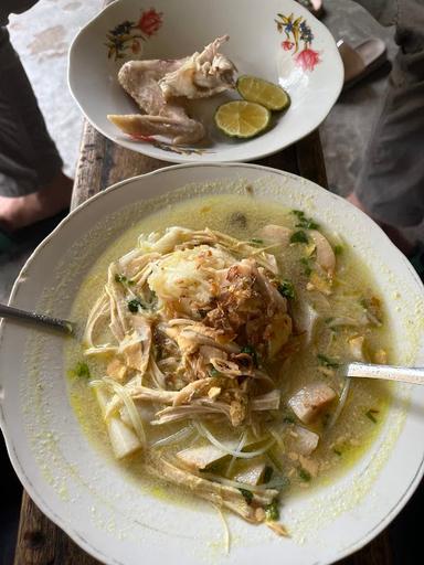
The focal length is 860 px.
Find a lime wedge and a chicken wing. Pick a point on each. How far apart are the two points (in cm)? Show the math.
Lime wedge: at (242, 118), depth: about 63.5 cm
Chicken wing: at (172, 93), depth: about 64.3 cm
Gap in the image plane: about 5.6 cm
Depth gap = 64.3 - 63.5 = 0.8 cm
Straight-line distance = sqrt(gap in the image plane^2 + depth gap^2) = sqrt(5.6^2 + 0.8^2) = 5.7 cm
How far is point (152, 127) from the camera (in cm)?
62.2
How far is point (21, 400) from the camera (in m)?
0.497
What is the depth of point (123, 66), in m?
0.647
